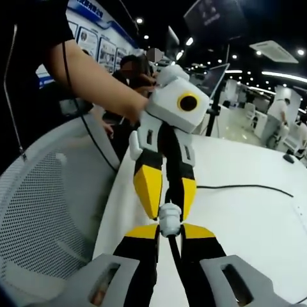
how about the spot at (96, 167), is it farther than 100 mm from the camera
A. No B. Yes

B

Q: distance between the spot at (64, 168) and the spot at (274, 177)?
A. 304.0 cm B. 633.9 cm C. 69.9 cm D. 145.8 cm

C

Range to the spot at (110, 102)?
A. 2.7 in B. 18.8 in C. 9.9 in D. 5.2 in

C

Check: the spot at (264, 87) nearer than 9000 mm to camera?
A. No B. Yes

B

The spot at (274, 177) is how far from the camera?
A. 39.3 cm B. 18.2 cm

A

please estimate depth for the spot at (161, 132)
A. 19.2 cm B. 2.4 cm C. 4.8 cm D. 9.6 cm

A

